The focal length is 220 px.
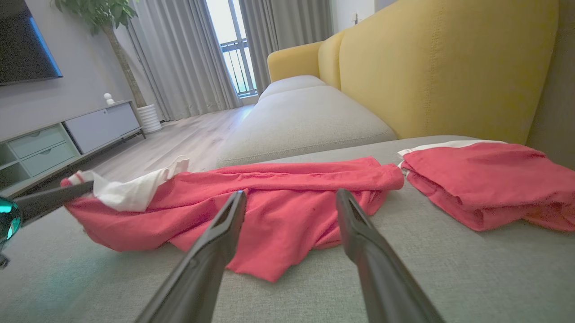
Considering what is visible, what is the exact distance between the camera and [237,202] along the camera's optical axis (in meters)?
0.10

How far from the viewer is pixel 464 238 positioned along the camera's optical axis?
8.13 inches

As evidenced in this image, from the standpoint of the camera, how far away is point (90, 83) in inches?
97.98

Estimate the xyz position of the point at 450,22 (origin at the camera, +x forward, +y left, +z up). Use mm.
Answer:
(441, -338, 327)

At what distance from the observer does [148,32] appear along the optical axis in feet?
10.51

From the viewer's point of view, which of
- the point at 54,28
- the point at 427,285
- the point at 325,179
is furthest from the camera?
the point at 54,28

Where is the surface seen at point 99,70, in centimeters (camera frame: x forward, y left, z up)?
(262.7, 232.9, 134.1)

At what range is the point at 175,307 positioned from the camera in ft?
0.18

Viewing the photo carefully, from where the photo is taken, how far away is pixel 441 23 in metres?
0.45

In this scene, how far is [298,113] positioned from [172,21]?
3.54m

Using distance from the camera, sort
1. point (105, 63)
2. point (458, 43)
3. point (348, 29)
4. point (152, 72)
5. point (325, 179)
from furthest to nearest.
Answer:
point (152, 72)
point (105, 63)
point (348, 29)
point (458, 43)
point (325, 179)

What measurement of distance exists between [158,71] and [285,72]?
7.334 feet

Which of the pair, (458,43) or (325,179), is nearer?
(325,179)

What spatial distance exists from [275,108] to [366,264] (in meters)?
0.98

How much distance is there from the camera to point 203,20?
10.314 ft

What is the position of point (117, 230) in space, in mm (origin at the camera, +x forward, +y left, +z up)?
(234, 183, -55)

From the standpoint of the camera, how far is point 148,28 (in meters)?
3.18

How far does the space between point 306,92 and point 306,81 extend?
0.72 meters

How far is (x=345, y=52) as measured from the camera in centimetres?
125.0

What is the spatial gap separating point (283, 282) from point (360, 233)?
0.472 ft

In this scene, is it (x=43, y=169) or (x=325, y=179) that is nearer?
(x=325, y=179)

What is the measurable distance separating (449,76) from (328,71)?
1472 mm
